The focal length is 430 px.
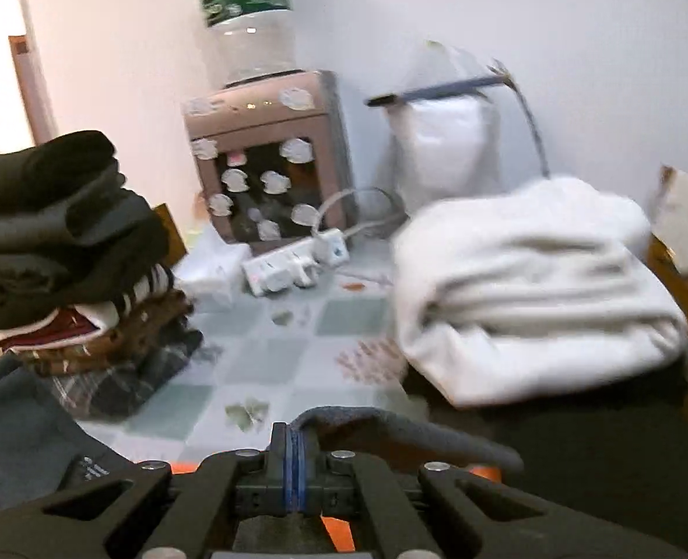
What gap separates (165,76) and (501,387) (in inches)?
39.29

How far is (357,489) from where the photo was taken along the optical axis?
8.0 centimetres

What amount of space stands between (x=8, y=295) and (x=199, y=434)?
298mm

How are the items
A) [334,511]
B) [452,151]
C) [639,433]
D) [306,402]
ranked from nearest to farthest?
[334,511] < [639,433] < [306,402] < [452,151]

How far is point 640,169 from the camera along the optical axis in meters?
0.838

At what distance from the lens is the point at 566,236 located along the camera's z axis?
31.9 cm

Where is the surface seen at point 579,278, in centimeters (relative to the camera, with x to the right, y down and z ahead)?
(18.7, -0.6, 30.8)

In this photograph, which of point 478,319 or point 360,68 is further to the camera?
point 360,68

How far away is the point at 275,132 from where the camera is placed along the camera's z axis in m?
0.736

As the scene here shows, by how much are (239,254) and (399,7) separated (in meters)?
0.618

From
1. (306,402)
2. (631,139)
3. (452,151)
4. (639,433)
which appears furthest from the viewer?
(631,139)

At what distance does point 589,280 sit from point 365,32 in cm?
74.5

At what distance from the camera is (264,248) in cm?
81.1

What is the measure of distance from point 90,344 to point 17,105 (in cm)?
264.9

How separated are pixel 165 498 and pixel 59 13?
4.318 feet

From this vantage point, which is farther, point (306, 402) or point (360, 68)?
point (360, 68)

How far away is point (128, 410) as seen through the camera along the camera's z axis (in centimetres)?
46.3

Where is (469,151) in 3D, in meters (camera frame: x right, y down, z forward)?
(0.172, -0.176, 0.556)

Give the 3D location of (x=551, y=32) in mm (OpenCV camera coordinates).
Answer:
(461, -543, 752)

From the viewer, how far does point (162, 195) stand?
41.28 inches

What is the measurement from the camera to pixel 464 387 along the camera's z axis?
31.3 centimetres

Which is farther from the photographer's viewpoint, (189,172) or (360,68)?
(189,172)

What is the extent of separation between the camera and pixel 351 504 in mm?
83
